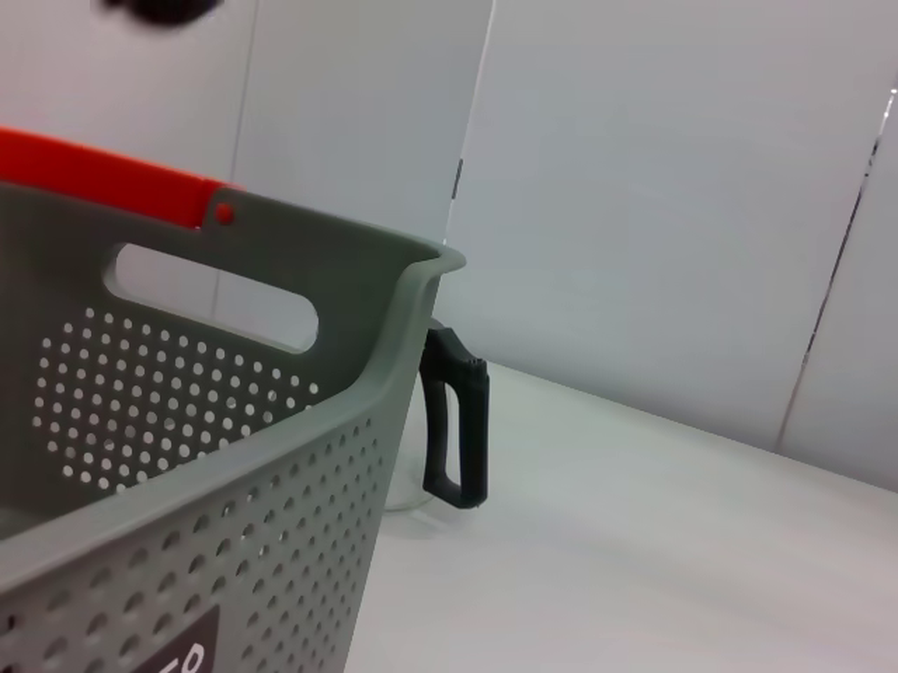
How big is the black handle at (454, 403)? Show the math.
Actual span ≈ 10.7 cm
Edge pixels: (454, 334), (454, 506)
Span in the image = 506 - 334 = 172 px
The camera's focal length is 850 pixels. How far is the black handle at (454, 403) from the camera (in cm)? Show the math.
Depth = focal length × actual span / span in the image = 850 × 10.7 / 172 = 52.9 cm
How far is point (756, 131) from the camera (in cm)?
82.2
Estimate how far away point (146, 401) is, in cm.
39.9
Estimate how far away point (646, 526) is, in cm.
60.0
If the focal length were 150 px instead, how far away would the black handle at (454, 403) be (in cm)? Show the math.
Depth = focal length × actual span / span in the image = 150 × 10.7 / 172 = 9.3 cm
